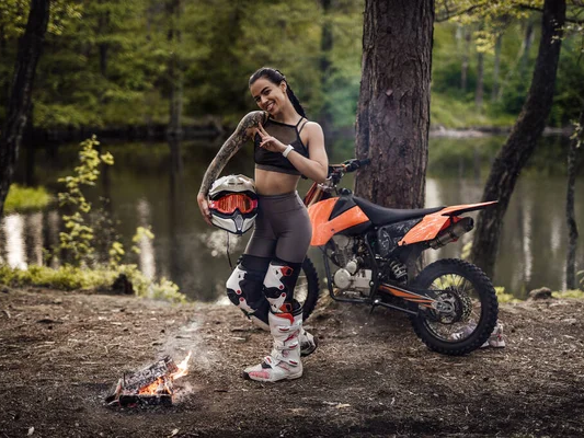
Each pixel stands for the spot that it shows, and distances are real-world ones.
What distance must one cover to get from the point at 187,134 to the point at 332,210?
33.4 m

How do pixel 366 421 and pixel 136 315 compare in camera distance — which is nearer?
pixel 366 421

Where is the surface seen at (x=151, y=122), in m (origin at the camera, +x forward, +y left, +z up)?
(38.39, 7.91, 5.47)

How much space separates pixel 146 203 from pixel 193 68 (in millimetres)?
25124

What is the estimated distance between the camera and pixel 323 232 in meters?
5.45

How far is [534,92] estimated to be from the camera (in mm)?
9405

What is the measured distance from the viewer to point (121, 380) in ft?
14.1

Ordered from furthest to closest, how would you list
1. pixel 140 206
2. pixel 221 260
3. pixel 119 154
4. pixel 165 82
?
pixel 165 82 → pixel 119 154 → pixel 140 206 → pixel 221 260

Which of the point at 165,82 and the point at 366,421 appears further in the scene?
the point at 165,82

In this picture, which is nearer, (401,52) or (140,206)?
(401,52)

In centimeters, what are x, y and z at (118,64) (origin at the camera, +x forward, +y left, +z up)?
(3707, 942, 844)

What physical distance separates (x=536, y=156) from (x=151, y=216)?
60.2 feet

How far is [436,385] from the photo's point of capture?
4.56m

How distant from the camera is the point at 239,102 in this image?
41.2 meters

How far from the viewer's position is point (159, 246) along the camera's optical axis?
1401cm

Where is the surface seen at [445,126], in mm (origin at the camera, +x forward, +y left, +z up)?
(42903, -9747, 5883)

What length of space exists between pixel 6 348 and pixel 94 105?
3015 centimetres

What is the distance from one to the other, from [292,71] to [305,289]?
32799 millimetres

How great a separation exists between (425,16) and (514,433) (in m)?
3.54

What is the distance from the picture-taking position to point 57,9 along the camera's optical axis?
11.5 meters

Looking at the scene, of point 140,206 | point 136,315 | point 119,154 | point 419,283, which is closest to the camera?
point 419,283

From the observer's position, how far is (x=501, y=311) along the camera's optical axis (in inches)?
244

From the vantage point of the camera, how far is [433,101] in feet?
153
